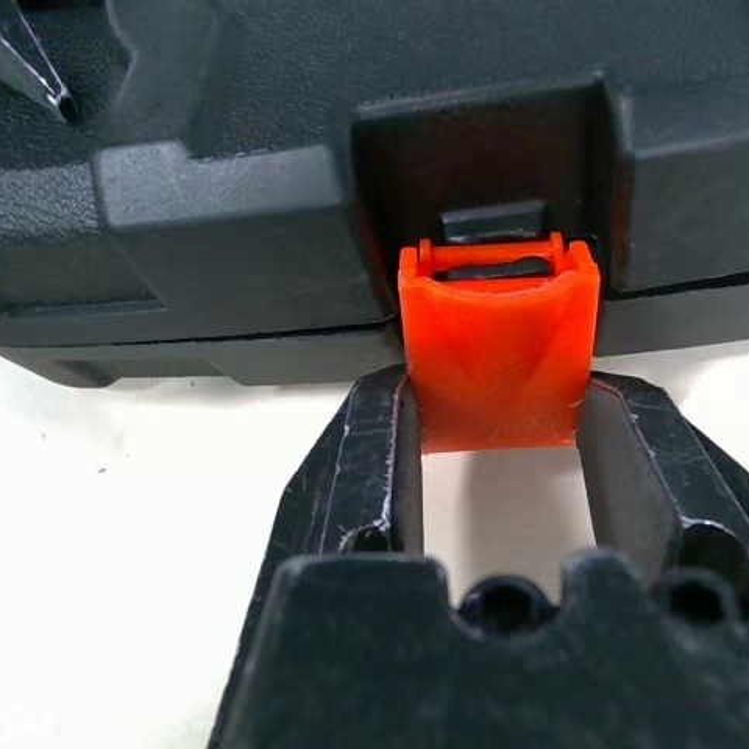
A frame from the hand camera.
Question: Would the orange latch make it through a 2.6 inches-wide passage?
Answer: yes

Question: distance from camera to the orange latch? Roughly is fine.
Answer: approximately 3 inches

